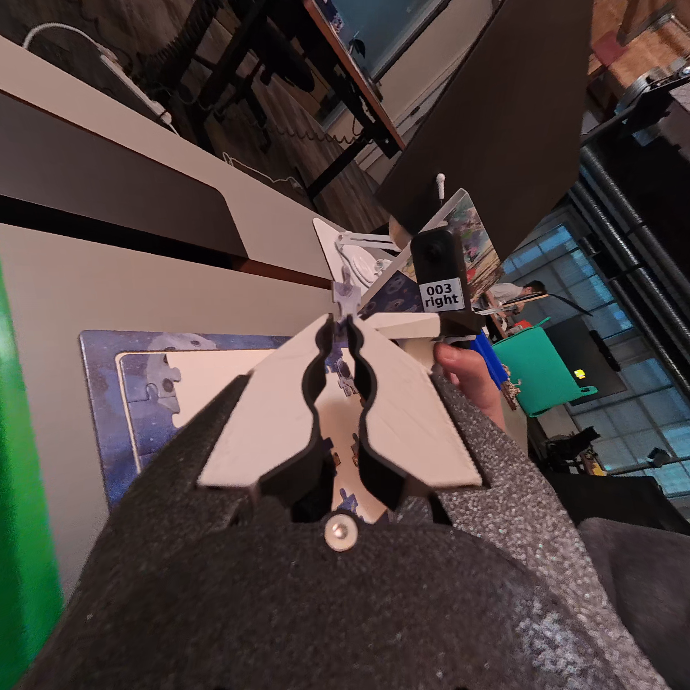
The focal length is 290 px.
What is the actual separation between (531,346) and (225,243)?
157.4 cm

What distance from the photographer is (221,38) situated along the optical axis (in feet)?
8.208

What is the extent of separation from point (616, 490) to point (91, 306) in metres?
1.764

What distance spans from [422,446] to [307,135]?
12.977ft

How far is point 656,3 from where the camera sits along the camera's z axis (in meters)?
2.761

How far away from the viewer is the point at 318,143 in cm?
341.8

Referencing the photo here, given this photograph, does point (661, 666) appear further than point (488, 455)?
Yes

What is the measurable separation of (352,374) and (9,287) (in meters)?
0.292

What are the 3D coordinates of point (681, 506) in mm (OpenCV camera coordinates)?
(5696, 2731, 4904)

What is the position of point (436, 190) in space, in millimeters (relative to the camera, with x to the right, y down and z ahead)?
(108, -184, 344)

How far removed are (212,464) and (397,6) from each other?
4.712 metres

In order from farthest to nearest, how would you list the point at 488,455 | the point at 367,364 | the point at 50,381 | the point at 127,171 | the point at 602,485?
the point at 602,485 → the point at 127,171 → the point at 50,381 → the point at 367,364 → the point at 488,455

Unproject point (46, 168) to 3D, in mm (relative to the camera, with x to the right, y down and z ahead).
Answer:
(-201, -119, 195)

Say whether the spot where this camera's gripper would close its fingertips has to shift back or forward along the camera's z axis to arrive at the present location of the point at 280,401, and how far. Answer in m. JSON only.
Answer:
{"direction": "back", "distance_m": 0.068}

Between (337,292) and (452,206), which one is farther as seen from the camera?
(452,206)

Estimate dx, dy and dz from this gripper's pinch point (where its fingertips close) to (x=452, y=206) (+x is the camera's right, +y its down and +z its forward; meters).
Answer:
(0.122, -0.144, 0.177)

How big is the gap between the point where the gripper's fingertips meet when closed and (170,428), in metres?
0.130

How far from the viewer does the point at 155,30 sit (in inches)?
68.46

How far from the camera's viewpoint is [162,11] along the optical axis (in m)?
1.934

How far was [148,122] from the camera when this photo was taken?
0.293 metres

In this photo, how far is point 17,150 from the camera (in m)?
0.186

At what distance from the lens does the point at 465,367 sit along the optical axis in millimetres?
218

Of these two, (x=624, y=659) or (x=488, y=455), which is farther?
(x=488, y=455)

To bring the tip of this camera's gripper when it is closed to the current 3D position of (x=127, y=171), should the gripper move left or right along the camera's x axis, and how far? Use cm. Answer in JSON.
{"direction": "left", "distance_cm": 18.4}

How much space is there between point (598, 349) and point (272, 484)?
6.532 metres

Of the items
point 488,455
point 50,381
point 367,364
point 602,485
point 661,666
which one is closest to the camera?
point 488,455

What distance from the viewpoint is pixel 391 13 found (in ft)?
10.132
